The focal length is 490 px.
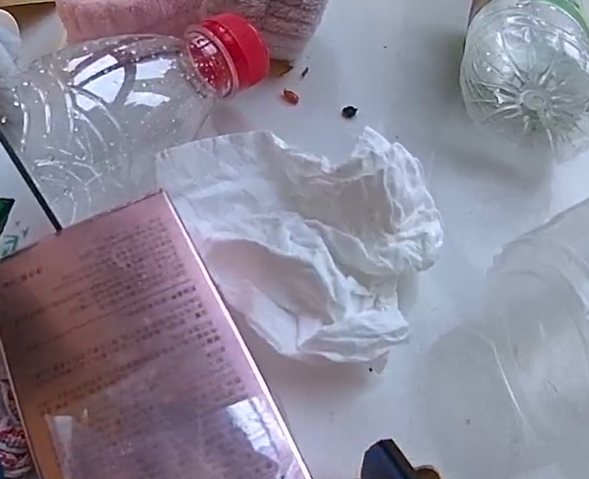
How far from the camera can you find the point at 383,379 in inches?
5.65

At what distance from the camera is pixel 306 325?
0.440ft

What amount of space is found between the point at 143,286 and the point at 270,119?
11.1cm

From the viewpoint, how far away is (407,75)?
0.747 ft

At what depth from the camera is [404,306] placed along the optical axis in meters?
0.158

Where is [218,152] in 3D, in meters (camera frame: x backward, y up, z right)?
(-0.165, 0.030, -0.025)

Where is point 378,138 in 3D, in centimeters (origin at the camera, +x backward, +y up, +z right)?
(-14.6, 3.1, 2.6)

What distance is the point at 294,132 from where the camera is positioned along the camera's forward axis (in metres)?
0.201

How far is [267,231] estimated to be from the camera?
148mm

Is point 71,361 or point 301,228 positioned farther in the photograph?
point 301,228

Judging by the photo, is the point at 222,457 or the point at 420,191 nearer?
the point at 222,457

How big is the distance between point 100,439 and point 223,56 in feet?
0.441

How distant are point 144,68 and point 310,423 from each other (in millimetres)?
126

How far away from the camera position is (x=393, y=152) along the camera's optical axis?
0.143 meters

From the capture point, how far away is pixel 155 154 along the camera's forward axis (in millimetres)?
151

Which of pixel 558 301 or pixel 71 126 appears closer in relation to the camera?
pixel 558 301

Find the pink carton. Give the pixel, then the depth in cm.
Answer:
(177, 434), 9.8 cm
